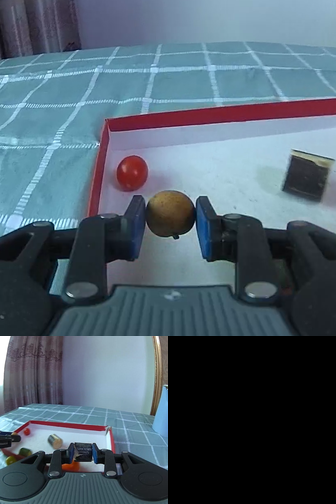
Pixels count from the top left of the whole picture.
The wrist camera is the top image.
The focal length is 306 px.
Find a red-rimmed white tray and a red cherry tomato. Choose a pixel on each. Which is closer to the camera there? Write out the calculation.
Red-rimmed white tray: pixel (234, 113), depth ≈ 30.2 cm
Red cherry tomato: pixel (132, 173), depth ≈ 24.3 cm
Comparison: 24.3 < 30.2
Answer: red cherry tomato
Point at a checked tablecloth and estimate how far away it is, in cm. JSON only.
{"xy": [17, 115], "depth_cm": 38.3}
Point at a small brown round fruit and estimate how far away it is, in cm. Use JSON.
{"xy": [171, 213], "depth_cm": 13.7}
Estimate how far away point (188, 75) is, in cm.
47.8
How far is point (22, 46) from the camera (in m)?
0.960
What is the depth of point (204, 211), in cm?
12.1
